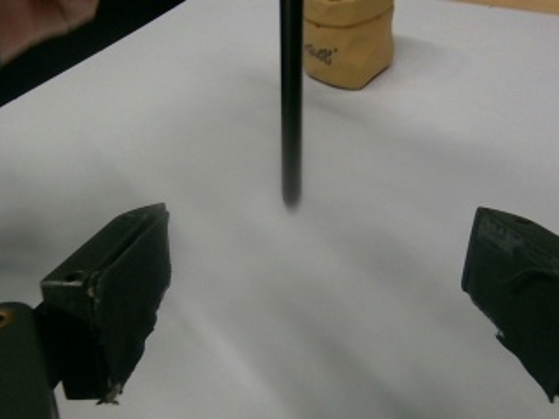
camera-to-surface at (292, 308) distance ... 213 millimeters.
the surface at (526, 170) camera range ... 237 millimeters.
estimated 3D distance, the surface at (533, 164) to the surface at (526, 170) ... 6 millimeters.
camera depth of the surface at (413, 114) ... 293 millimeters.
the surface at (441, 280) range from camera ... 205 millimeters.
